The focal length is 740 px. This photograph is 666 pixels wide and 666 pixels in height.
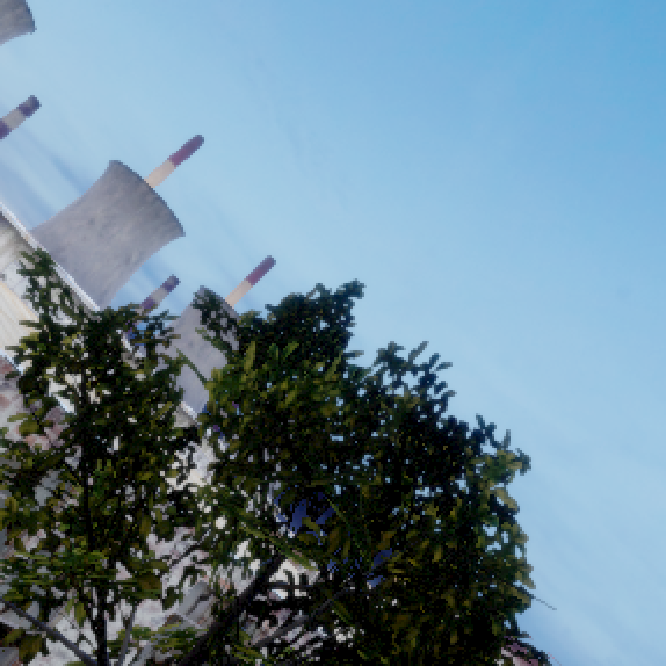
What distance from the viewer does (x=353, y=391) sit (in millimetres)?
7944

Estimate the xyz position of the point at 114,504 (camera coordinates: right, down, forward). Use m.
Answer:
(-2.59, 1.95, 9.16)

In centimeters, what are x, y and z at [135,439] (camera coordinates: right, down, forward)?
(-203, 102, 782)

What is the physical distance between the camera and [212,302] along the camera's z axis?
8.22 meters

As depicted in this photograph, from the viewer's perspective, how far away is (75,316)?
6.81 metres

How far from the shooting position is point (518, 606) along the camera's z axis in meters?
7.76

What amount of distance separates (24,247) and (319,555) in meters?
31.4

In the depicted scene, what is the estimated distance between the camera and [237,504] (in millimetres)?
7579

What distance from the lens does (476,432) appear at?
394 inches

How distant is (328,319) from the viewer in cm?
813

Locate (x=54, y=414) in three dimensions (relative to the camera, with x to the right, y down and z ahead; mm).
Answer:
(-4374, 1173, 11913)

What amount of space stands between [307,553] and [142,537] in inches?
65.1

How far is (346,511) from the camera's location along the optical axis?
277 inches

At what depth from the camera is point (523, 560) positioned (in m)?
6.86

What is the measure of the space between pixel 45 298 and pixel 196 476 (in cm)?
1595
